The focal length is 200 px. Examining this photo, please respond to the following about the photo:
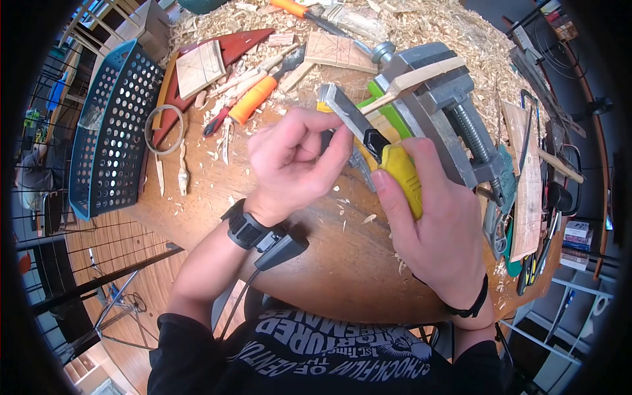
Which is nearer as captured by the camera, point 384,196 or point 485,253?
point 384,196

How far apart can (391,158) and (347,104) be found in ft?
0.17

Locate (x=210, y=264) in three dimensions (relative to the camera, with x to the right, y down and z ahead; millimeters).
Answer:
(-132, 80, 208)

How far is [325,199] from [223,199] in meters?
0.14

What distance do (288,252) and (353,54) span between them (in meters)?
0.29

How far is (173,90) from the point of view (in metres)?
0.24

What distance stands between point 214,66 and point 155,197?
0.766 ft

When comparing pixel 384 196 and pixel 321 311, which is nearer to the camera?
pixel 384 196

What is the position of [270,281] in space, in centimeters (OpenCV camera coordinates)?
(-7.2, 11.9, 26.9)

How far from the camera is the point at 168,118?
0.24 meters

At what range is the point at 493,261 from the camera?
0.27 m

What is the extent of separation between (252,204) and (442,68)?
234 millimetres

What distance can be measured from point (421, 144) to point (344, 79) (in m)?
0.20

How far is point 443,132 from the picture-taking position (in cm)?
16.1

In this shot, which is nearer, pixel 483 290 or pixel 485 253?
pixel 483 290

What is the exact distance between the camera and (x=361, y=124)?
142mm

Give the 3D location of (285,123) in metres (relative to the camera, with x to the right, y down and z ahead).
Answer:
(-0.024, -0.051, 0.128)

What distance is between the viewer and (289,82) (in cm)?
24.3

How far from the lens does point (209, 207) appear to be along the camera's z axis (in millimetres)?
263

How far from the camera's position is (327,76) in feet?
0.84

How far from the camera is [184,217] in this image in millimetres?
263
